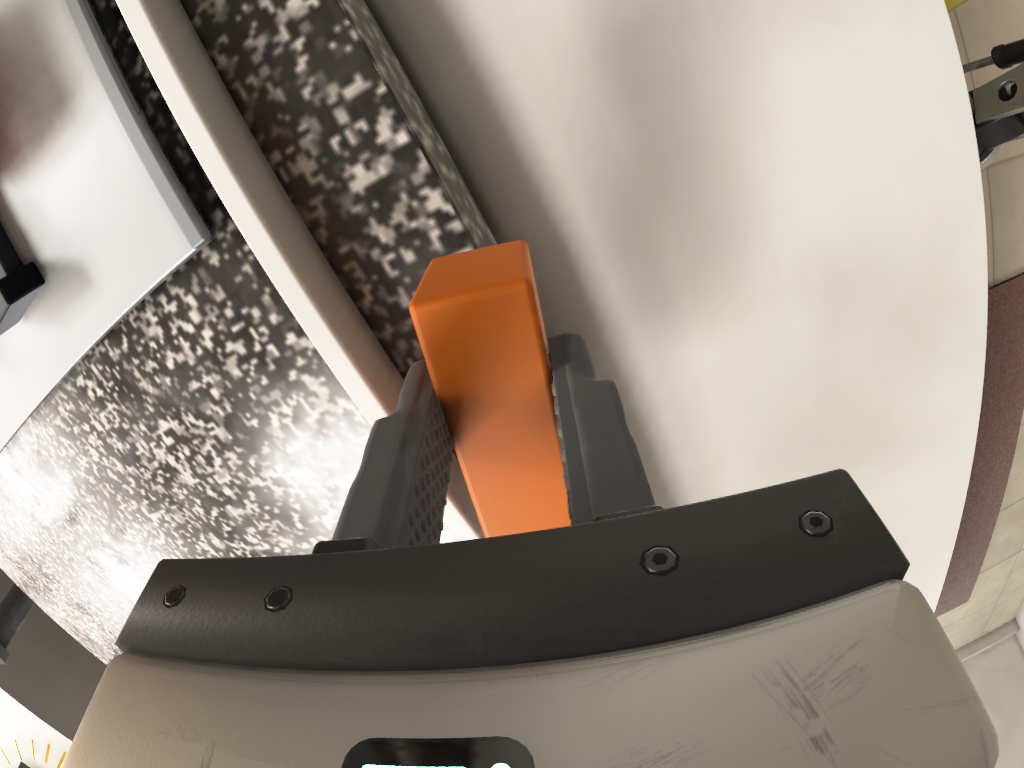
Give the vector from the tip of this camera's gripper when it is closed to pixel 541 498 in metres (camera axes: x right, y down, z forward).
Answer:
(0.012, 0.036, -0.004)

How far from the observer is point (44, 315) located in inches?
8.28

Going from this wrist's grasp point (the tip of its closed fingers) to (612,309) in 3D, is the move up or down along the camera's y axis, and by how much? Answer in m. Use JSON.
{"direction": "up", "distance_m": 0.032}

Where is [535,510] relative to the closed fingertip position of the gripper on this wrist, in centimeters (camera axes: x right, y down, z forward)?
(1.0, 4.0, -0.2)

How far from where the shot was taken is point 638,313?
23.8 centimetres

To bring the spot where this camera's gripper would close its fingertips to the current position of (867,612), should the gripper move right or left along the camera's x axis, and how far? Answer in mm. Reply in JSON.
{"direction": "right", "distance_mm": 41}

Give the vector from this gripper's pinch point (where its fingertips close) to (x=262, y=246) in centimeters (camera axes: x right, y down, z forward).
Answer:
(-8.8, -4.8, 1.7)

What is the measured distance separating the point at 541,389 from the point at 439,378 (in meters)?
0.026

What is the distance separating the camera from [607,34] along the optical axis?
173 mm

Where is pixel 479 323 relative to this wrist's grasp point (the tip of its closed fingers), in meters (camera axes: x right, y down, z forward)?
(-0.004, -0.012, -0.031)

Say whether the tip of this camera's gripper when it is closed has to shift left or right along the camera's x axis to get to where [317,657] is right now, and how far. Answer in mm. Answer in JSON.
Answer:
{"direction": "left", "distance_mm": 20}

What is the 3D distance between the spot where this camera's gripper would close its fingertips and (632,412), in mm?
134

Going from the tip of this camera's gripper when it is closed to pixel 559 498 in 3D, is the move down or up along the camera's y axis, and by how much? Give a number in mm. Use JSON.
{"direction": "down", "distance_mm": 36}

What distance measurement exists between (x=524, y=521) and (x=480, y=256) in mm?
79

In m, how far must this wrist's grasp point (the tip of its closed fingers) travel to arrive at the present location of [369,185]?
0.093

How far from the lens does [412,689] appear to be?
4.7 centimetres

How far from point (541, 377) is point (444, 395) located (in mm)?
25

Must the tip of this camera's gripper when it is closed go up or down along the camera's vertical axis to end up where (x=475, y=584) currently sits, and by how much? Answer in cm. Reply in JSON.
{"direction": "down", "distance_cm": 2.7}

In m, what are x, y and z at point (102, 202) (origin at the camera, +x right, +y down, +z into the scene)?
(-0.188, -0.083, 0.175)

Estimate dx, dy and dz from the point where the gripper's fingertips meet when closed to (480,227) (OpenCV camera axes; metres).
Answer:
(-0.010, -0.062, 0.055)
